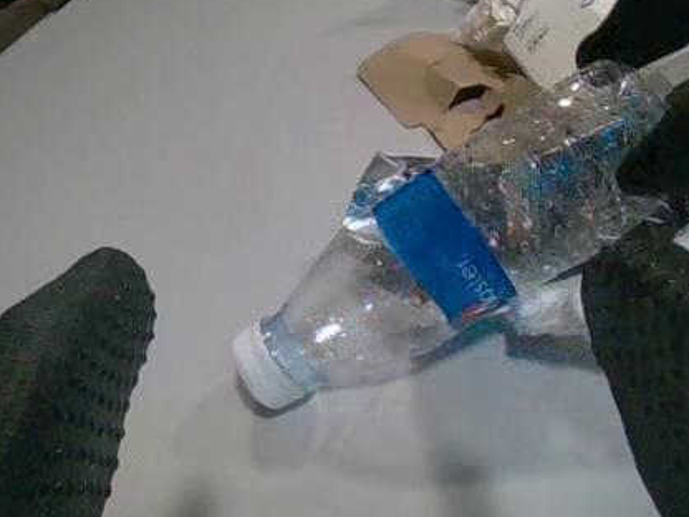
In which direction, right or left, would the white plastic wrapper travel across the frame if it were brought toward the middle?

left

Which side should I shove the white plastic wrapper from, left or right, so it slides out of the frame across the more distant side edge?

right

